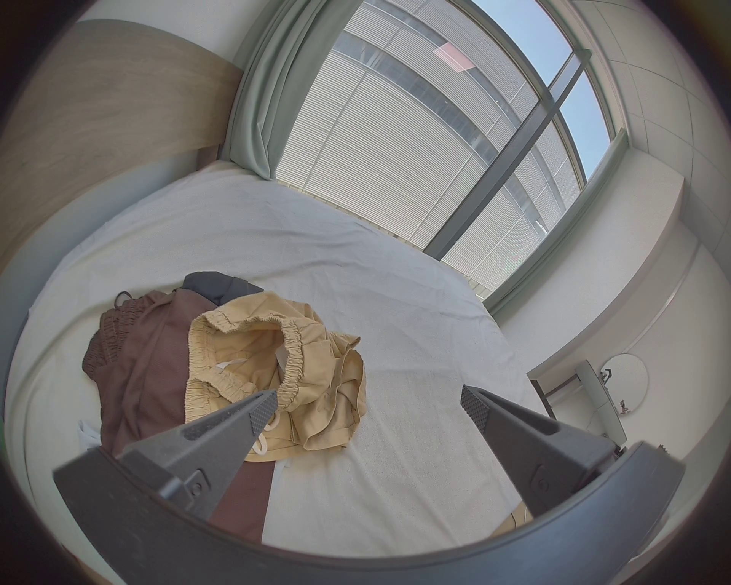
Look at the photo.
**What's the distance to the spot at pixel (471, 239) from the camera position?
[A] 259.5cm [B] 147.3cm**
[B]

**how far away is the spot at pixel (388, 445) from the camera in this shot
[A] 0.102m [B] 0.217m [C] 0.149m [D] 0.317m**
[D]

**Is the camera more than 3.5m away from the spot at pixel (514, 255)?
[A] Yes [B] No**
[B]

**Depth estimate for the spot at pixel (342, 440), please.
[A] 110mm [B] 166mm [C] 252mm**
[C]

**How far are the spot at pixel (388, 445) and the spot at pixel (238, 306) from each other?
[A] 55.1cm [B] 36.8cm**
[B]

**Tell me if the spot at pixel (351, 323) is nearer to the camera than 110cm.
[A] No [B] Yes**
[B]

